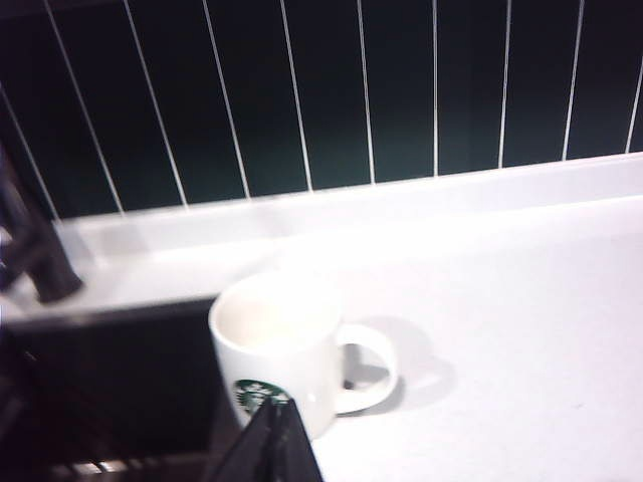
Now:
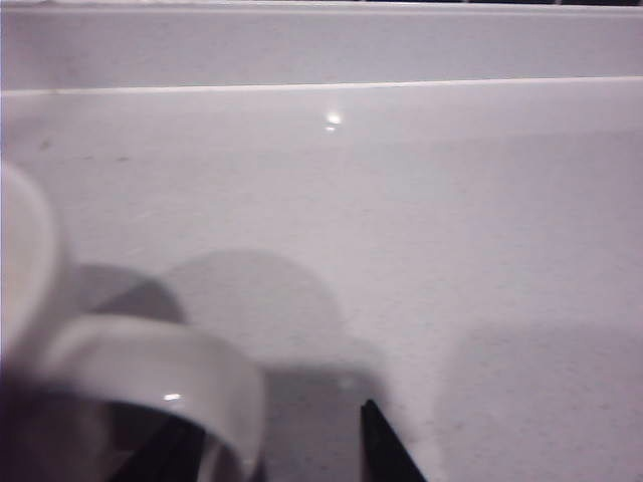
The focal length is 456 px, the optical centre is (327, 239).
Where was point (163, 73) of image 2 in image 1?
[327, 226]
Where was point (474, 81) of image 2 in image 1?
[516, 211]
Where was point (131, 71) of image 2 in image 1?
[311, 226]
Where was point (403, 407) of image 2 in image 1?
[461, 375]
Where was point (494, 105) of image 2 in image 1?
[528, 226]
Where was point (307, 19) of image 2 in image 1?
[405, 190]
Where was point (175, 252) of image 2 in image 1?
[348, 315]
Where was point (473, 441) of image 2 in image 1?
[494, 388]
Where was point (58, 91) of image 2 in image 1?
[274, 240]
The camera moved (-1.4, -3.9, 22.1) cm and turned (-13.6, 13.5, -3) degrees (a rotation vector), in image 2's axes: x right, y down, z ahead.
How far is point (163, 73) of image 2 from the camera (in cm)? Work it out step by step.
In image 1: (327, 226)
Lens distortion: small
Corrected for the turn = (327, 226) rotated by (13.6, -13.5, 3) degrees = (219, 109)
Parallax in x = 219 - 163 = 56 px
Pixels from centre = 219 - 327 = -108 px
Depth = (focal length * move right - pixels from centre * move ahead) / parallax = (456 * (-1.4) - (-108) * 22.1) / 56 = (-638.4 - (-2386.8)) / 56 = 1748.4 / 56 = 31.2 cm
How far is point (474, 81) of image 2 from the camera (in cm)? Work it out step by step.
In image 1: (516, 211)
Lens distortion: small
Corrected for the turn = (516, 211) rotated by (13.6, -13.5, 3) degrees = (408, 111)
Parallax in x = 408 - 474 = -66 px
Pixels from centre = 408 - 327 = 81 px
Depth = (focal length * move right - pixels from centre * move ahead) / parallax = (456 * (-1.4) - 81 * 22.1) / (-66) = (-638.4 - 1790.1) / (-66) = -2428.5 / (-66) = 36.8 cm
